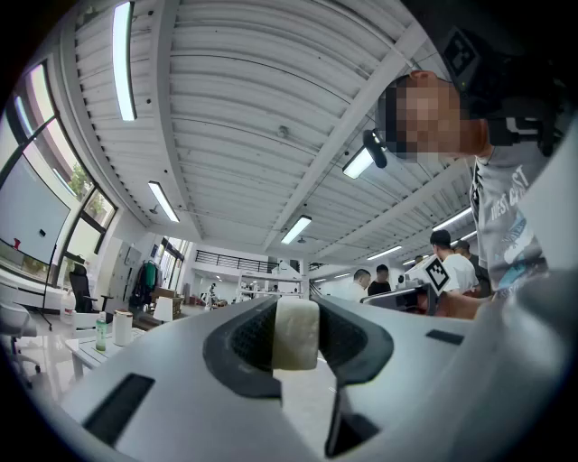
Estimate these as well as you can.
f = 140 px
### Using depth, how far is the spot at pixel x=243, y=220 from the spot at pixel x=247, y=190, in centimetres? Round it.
103 centimetres.

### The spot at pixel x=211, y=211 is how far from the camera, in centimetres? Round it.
275 centimetres.

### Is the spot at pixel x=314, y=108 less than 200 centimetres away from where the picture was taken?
Yes.

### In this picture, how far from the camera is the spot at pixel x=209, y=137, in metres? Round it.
1.35 metres.

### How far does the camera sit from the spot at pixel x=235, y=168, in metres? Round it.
1.80 metres.

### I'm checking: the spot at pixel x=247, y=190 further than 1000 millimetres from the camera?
Yes.

